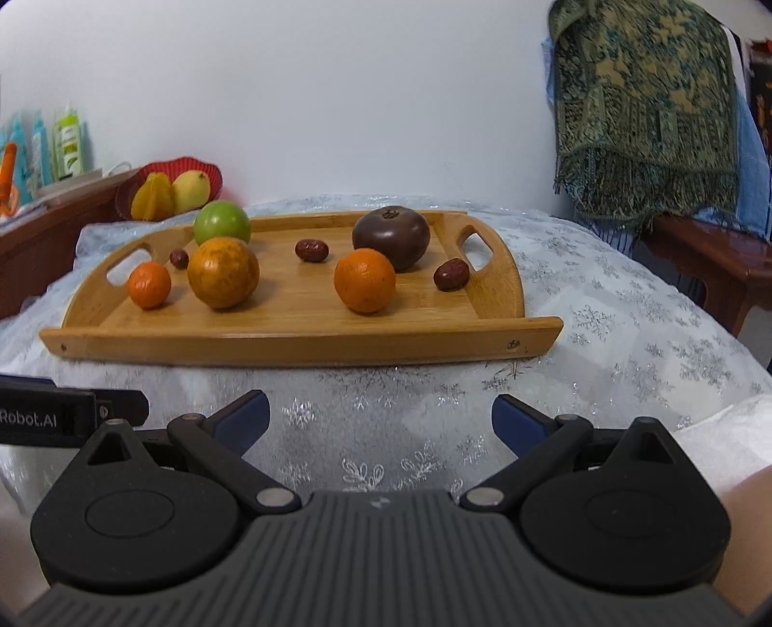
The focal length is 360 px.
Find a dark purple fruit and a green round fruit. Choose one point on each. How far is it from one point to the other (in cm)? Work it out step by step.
Dark purple fruit: pixel (398, 231), depth ≈ 28.4 cm
Green round fruit: pixel (221, 218), depth ≈ 31.0 cm
Offset in the image plane ≈ 16.7 cm
Depth offset = 31.0 − 28.4 = 2.6 cm
Distance = √(offset in the image plane² + depth offset²) = √(16.7² + 2.6²) = 16.9 cm
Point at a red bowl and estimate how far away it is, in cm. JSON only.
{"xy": [191, 162], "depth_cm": 64.5}
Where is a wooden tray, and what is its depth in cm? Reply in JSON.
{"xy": [247, 333], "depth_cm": 19.3}
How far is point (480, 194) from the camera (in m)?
0.743
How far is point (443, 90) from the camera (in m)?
0.636
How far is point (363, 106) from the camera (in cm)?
65.1
